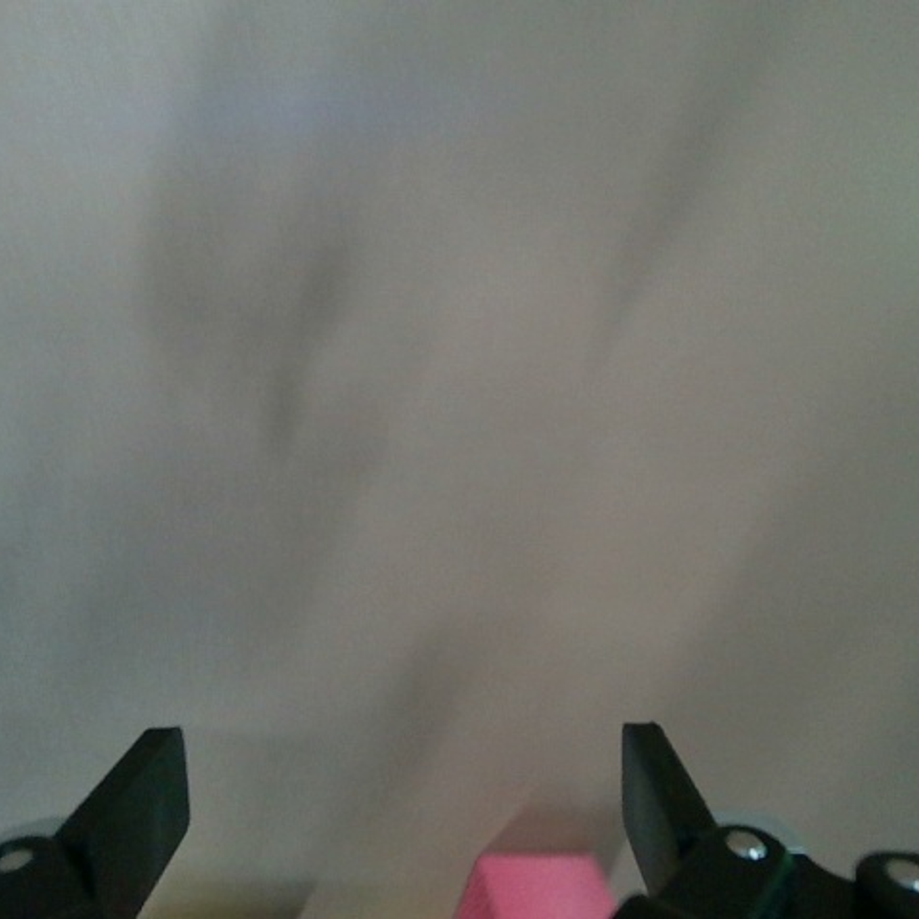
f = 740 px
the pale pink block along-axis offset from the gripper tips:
14.8cm
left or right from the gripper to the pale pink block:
right
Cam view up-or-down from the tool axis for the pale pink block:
down
